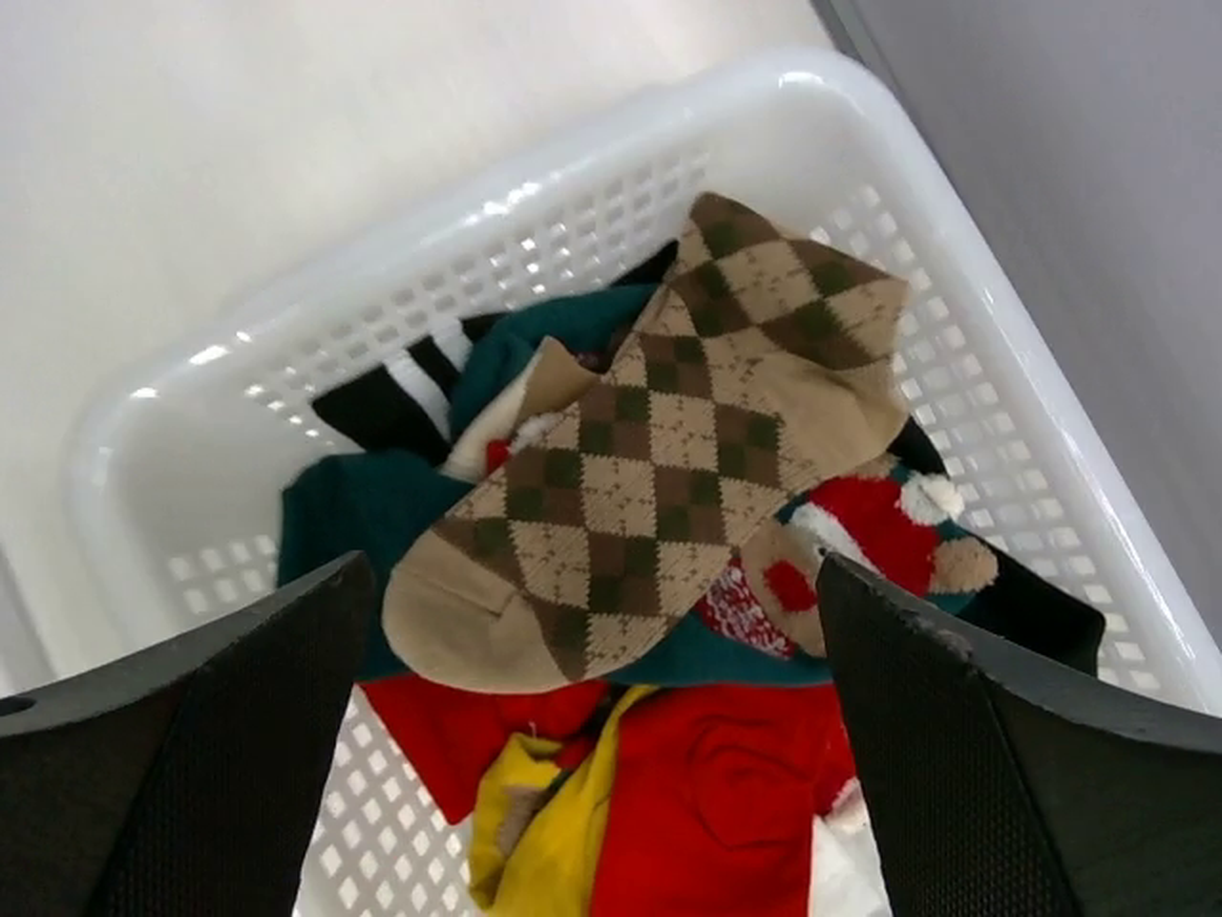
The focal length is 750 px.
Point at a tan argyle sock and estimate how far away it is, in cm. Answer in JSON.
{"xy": [669, 451], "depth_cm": 24.5}
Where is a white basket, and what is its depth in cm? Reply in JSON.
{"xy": [571, 184], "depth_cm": 21.3}
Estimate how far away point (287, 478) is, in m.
0.258
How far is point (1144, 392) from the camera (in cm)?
34.3
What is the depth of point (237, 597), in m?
0.227
